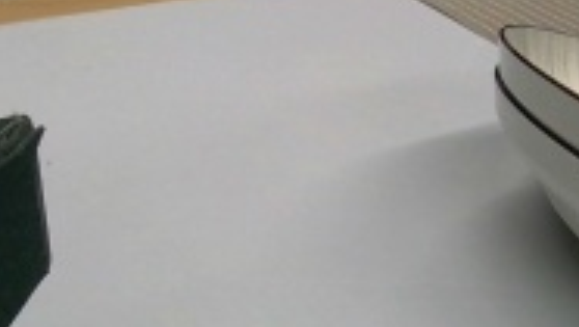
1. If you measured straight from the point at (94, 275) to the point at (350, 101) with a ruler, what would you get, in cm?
17.1 centimetres
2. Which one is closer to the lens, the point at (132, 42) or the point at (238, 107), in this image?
The point at (238, 107)
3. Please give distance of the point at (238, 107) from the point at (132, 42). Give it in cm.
9.7 centimetres
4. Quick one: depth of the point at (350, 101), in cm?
36.4 centimetres
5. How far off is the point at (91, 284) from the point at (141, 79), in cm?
15.3 centimetres
